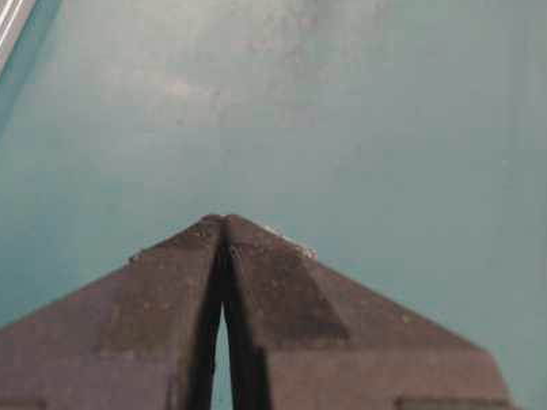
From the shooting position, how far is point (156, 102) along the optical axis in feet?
0.92

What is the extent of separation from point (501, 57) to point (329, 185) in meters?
0.08

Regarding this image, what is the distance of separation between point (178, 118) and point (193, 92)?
1.2 centimetres

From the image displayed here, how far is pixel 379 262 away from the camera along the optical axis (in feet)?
0.85

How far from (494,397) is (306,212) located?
0.622ft

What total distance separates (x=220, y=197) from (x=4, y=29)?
90 millimetres

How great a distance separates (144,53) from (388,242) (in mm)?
103

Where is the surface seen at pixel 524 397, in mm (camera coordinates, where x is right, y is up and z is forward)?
(68, -52, 241)

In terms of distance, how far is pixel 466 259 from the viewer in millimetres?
261

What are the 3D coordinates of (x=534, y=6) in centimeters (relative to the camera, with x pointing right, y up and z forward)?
(9.2, 7.1, 31.6)

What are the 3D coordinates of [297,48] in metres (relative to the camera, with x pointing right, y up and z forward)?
(0.008, 0.053, 0.296)

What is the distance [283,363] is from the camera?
0.08 metres

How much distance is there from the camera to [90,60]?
0.29 m

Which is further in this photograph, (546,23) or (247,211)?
(546,23)

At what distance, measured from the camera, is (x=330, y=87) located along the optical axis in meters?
0.29

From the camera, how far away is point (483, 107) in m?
0.29

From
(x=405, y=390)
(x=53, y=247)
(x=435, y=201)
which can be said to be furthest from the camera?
(x=435, y=201)

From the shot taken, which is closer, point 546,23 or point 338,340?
point 338,340

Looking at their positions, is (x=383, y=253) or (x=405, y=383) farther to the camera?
(x=383, y=253)

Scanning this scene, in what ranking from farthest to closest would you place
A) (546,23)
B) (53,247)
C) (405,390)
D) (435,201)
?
1. (546,23)
2. (435,201)
3. (53,247)
4. (405,390)

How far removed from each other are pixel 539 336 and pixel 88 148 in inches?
5.70

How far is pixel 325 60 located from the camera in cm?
29.5

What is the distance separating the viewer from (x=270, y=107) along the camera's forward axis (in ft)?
0.93
